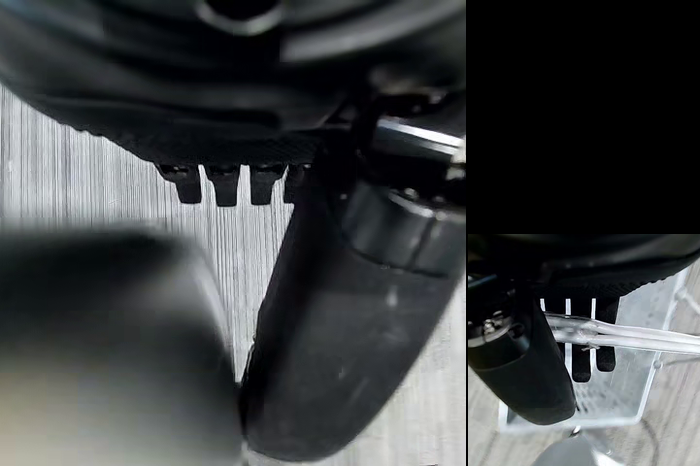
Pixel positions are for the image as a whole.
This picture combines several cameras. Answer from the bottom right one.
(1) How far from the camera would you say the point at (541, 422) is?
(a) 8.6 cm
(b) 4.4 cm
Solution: a
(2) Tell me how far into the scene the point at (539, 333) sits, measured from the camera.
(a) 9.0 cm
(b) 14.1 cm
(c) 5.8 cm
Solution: c
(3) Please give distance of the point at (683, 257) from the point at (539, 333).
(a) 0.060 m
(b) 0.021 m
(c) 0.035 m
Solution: a
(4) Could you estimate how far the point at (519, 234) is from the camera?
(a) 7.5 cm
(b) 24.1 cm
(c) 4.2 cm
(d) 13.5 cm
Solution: c
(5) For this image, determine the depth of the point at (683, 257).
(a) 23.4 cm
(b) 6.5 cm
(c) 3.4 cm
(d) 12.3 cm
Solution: b
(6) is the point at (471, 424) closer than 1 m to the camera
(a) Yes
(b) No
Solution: a
